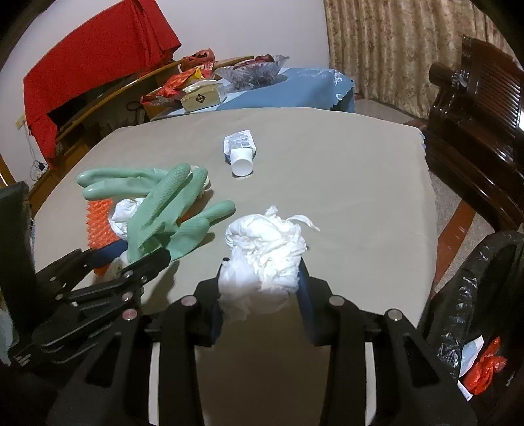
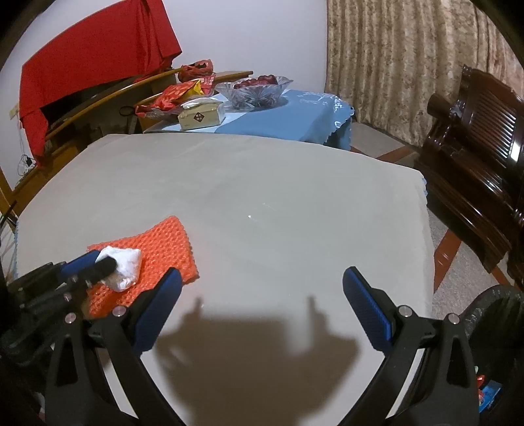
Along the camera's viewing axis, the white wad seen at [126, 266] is 16 cm out.
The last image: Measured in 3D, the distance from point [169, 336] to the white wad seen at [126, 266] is 8 cm.
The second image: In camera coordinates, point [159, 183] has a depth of 32 cm.
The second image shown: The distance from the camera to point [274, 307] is 17 cm.
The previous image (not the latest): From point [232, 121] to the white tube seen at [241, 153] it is 18 cm.
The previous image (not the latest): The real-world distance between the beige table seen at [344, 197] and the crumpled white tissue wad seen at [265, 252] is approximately 13 cm.
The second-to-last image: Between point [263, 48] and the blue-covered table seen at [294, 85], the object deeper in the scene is point [263, 48].
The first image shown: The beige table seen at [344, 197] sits 20 cm from the camera.
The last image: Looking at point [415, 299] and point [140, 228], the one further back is point [140, 228].
